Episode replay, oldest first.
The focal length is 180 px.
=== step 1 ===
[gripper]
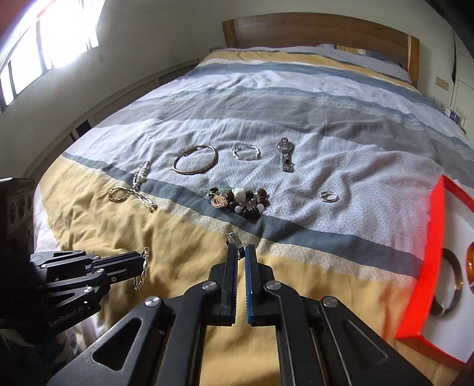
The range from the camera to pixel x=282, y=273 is 5.5 inches.
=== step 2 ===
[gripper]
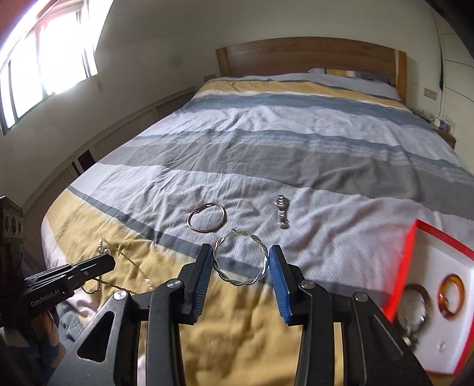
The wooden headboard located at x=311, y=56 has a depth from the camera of 44.2 inches.
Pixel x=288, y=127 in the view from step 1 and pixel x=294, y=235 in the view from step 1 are 8.1 inches apart.
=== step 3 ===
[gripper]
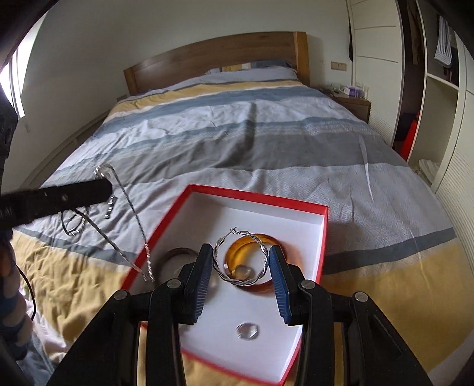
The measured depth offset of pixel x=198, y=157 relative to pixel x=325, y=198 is 5.8 inches.
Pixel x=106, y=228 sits 11.4 inches from the camera.
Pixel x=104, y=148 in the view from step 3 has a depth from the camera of 26.2 inches.
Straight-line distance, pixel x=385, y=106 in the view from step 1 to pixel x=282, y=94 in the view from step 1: 11.7 inches.
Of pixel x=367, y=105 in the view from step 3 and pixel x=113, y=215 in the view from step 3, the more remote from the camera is pixel x=367, y=105 in the view from step 3.
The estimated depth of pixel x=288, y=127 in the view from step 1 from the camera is 11.4 inches.
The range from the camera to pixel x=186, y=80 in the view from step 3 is 47.6 inches.
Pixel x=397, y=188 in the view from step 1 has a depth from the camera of 6.5 inches.
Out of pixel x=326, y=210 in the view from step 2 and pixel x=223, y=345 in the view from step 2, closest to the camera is pixel x=223, y=345 in the view from step 2.
